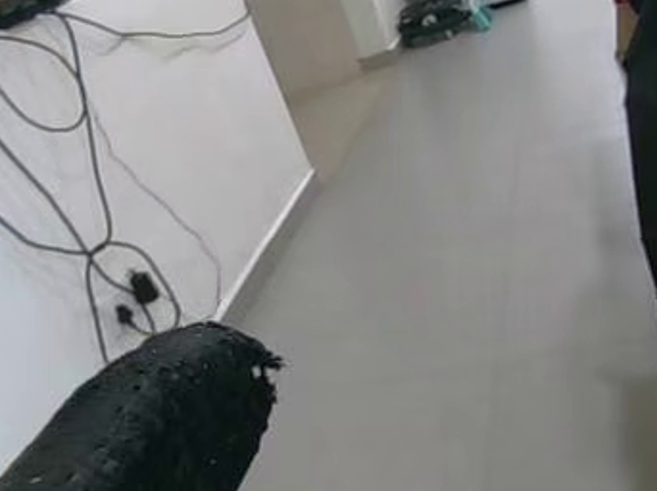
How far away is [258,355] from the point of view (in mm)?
104

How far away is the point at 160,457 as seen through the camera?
76 millimetres

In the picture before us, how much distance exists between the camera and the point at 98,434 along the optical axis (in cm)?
7.4

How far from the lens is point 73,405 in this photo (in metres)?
0.080

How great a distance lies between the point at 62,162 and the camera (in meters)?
1.502

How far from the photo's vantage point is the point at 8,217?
136.8 cm

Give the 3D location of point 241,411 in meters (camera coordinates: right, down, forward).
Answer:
(-0.010, 0.020, 0.095)

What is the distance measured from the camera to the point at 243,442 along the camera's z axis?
96 mm

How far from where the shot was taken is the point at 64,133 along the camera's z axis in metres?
1.513

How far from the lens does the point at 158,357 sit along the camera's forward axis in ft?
0.282

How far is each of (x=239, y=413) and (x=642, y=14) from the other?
3.002ft

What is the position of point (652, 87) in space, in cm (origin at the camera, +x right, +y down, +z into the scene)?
(37.5, -18.5, 86.8)

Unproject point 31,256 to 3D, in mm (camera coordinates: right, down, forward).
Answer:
(-495, 19, 1403)
